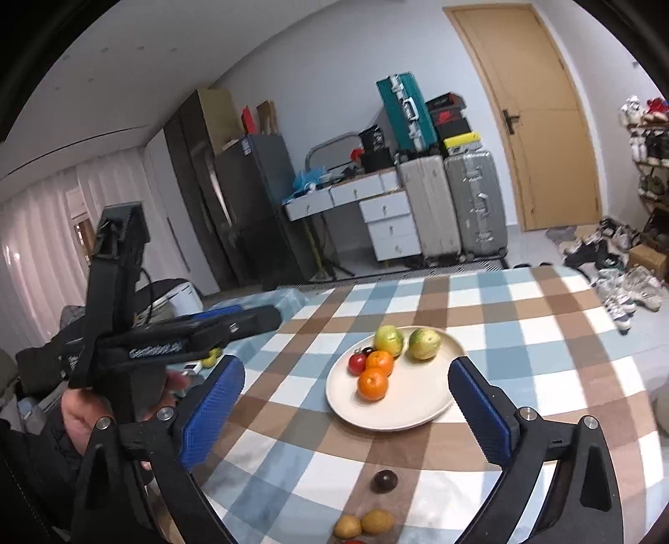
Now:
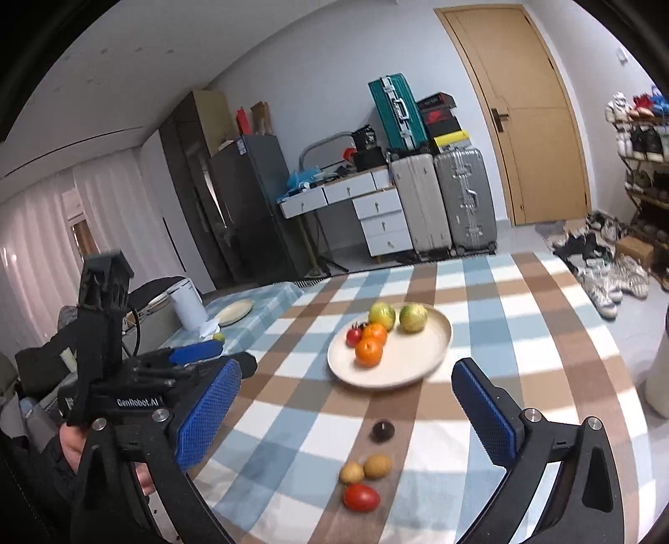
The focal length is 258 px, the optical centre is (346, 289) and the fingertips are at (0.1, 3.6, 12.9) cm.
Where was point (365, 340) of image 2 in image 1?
[368, 372]
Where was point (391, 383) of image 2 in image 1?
[397, 426]
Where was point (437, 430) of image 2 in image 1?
[444, 482]
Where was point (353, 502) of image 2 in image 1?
out of view
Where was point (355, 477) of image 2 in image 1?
[351, 532]
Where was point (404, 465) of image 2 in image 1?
[406, 520]
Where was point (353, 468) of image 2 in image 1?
[349, 522]
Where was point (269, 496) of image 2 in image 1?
[260, 539]
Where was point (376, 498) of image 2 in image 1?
out of view
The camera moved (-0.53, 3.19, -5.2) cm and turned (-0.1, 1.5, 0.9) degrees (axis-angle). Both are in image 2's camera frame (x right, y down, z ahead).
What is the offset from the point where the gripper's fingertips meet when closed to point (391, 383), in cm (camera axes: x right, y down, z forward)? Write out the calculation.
Match in image 1: (397, 426)
Lens distortion: too large to triangulate
Estimated depth ≈ 30.1 cm
Right of the camera ≈ 5.7 cm
Down from the camera ≈ 11.7 cm
Offset = (right, down, depth) - fingertips = (5.7, 11.7, 30.1) - (0.1, 3.6, 12.9) = (5.6, 8.1, 17.2) cm
Would closing now pinch that exact spot? no
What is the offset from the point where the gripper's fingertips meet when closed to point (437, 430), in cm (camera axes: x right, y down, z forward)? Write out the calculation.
Match in image 1: (444, 482)
Lens distortion: too large to triangulate
Estimated depth ≈ 24.3 cm
Right of the camera ≈ 10.3 cm
Down from the camera ≈ 15.7 cm
Offset = (right, down, depth) - fingertips = (10.3, 15.7, 24.3) - (0.1, 3.6, 12.9) = (10.2, 12.1, 11.4) cm
Would closing now pinch that exact spot? no
